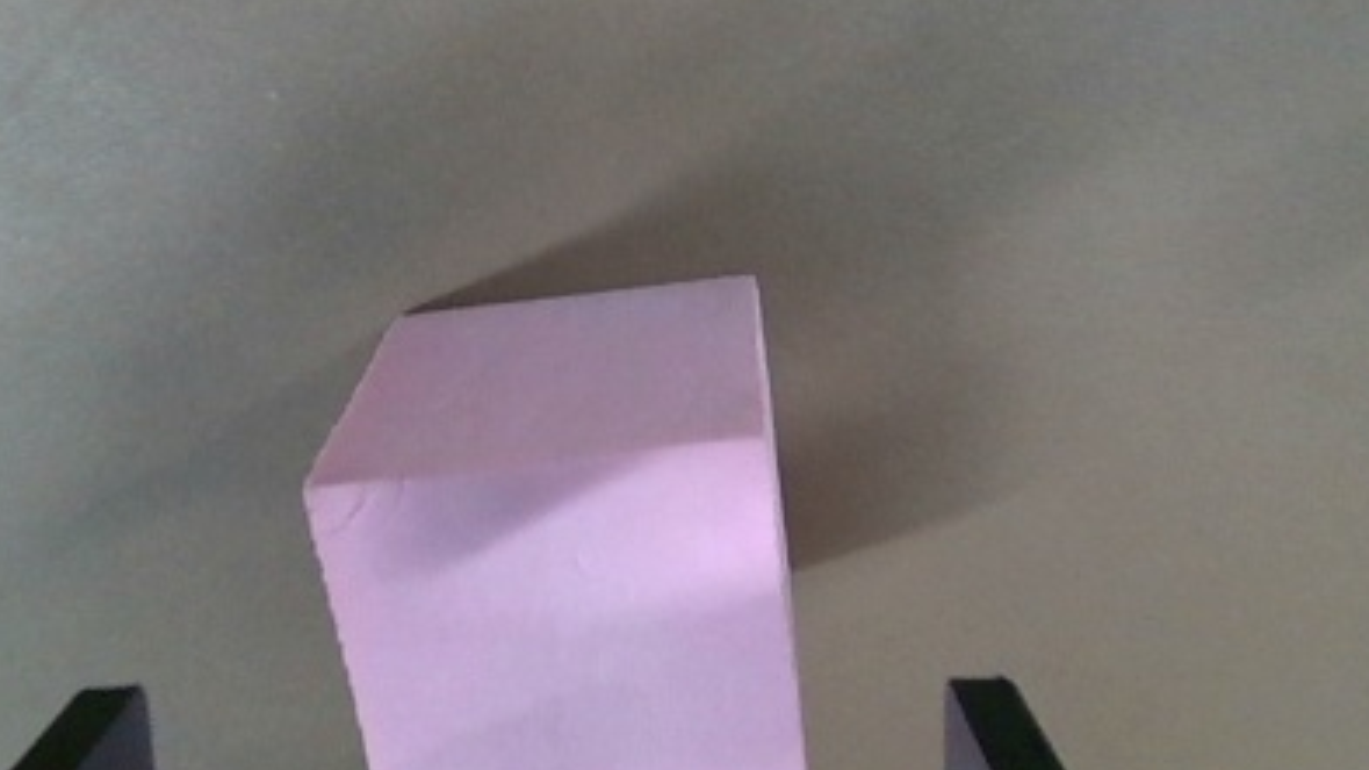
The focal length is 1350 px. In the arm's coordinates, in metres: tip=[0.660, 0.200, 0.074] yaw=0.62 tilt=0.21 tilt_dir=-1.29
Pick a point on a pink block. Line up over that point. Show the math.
Pink block: pixel (545, 486)
Going straight down, the gripper lands at: (574, 591)
Gap right in the picture ~ -0.004 m
Gap up in the picture ~ 0.017 m
Picture right, in the arm's axes = (cos(yaw), sin(yaw)) = (cos(0.62), sin(0.62)) = (0.814, 0.581)
Picture up, in the arm's axes = (-sin(yaw), cos(yaw)) = (-0.581, 0.814)
Move = gap right * picture right + gap up * picture up = -0.004 * (0.814, 0.581) + 0.017 * (-0.581, 0.814) = (-0.013, 0.012) m
New position = tip + move = (0.660, 0.200) + (-0.013, 0.012) = (0.647, 0.212) m
Distance to move = sqrt((-0.013)**2 + 0.012**2) = 0.018 m
Lined up before moving (within 0.02 m)? 0.018 < 0.02, so yes
